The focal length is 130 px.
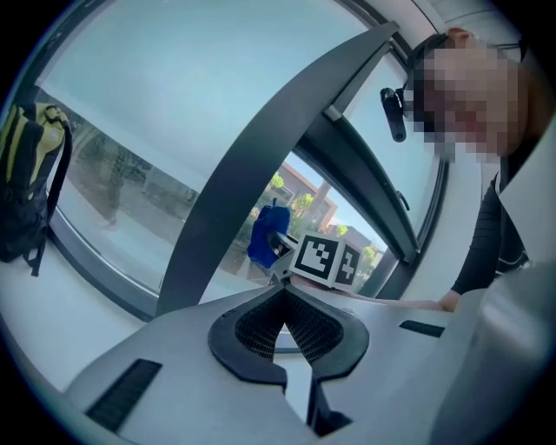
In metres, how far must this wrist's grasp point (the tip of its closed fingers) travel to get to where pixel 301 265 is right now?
0.073

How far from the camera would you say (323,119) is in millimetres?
234

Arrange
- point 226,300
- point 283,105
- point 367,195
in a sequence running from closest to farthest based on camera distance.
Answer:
point 226,300
point 283,105
point 367,195

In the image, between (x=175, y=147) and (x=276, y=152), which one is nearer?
(x=276, y=152)

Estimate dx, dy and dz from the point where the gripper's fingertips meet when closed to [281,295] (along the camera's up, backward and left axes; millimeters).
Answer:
(-5, 15, 8)

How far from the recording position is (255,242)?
29.8 centimetres

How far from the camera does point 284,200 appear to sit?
367 mm

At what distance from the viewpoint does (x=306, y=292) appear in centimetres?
9.3

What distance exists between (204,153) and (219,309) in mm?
294

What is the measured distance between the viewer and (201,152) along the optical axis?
0.778ft

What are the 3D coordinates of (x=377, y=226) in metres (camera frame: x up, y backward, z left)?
(-0.020, -0.451, -0.379)

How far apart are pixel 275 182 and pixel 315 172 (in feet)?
0.406

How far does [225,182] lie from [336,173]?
0.946ft

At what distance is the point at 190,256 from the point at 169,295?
10.2cm

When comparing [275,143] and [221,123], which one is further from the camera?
[221,123]

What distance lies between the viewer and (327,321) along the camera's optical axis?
61 mm

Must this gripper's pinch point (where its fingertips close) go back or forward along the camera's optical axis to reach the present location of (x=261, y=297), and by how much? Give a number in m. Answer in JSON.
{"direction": "back", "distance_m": 0.026}

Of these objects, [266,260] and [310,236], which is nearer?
[310,236]

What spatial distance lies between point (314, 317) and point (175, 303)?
268 millimetres

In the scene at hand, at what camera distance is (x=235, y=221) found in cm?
18.8

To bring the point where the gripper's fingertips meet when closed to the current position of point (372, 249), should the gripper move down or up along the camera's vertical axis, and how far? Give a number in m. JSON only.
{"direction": "down", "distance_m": 0.084}

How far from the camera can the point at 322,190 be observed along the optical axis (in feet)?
1.284

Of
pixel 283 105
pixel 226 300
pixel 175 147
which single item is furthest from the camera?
pixel 175 147

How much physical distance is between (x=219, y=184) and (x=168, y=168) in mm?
182

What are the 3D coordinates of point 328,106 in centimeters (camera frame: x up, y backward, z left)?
(24.0, -21.3, -9.9)

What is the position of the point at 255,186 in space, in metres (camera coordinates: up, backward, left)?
(0.051, -0.185, 0.037)

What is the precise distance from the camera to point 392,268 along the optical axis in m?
0.624
